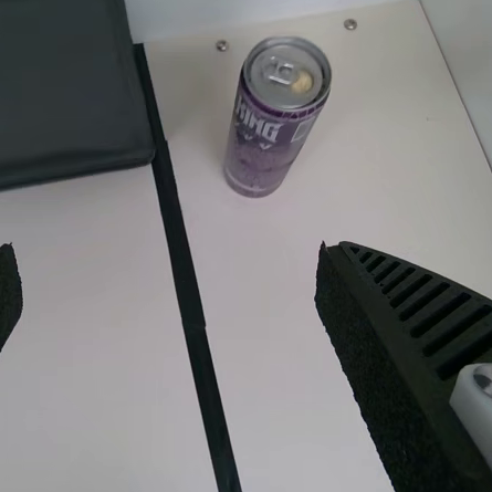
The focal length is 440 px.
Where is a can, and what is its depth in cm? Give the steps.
Location: (285, 73)
Endpoints: (234, 110), (313, 124)
Size in the image = √((313 - 234)² + (124 - 110)²) = 80 px
True size ≈ 5.2 cm
Distance = focal length · true size / size in the image = 440 · 5.2 / 80 = 28.6 cm
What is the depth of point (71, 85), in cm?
28.2
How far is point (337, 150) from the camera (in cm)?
41.7
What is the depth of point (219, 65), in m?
0.44
